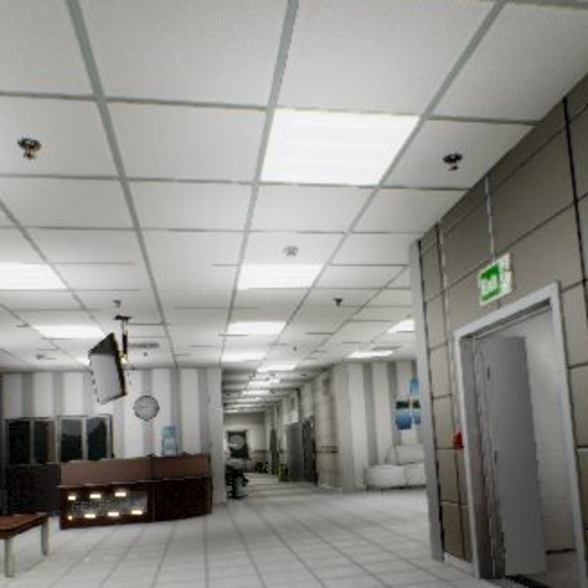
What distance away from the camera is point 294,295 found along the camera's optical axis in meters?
8.04

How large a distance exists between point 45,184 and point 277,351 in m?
8.21

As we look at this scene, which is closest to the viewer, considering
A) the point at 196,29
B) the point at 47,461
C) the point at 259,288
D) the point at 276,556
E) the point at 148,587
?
the point at 196,29

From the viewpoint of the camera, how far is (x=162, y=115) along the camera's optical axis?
12.5 ft

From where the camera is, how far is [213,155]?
4.30m

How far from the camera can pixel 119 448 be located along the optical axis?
13.3 meters

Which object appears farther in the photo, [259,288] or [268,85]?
[259,288]

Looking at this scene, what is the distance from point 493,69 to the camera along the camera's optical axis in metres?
3.51

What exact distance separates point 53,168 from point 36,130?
1.62 ft

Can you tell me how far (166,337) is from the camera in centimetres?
1026

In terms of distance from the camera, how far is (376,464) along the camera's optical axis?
46.4 feet

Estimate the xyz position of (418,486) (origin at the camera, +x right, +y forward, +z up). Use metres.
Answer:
(3.21, 14.14, -5.00)

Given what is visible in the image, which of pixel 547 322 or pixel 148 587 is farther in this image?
pixel 547 322

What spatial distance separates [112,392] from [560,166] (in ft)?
21.5

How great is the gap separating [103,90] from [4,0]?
72 cm

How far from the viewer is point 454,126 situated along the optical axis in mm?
4076

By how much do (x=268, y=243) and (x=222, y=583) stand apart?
3349 millimetres

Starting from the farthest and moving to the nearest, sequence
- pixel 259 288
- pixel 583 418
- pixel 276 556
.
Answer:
pixel 259 288
pixel 276 556
pixel 583 418

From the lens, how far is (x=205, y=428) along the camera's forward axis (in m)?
13.8

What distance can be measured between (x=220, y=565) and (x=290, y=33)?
16.5ft

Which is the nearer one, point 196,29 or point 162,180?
point 196,29

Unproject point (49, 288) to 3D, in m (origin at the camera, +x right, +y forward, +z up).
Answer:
(-2.94, 7.15, 0.01)

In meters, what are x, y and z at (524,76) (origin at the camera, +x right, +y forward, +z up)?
(1.35, 3.59, 1.24)
